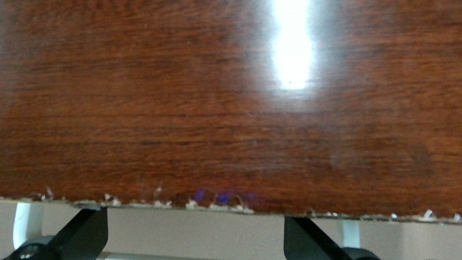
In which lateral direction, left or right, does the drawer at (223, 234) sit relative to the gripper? Relative to the end effector, the drawer at (223, 234) falls on the right.
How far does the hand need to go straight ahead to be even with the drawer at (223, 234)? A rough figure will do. Measured along the approach axis, the fingertips are short of the drawer at (223, 234) by 12 cm.
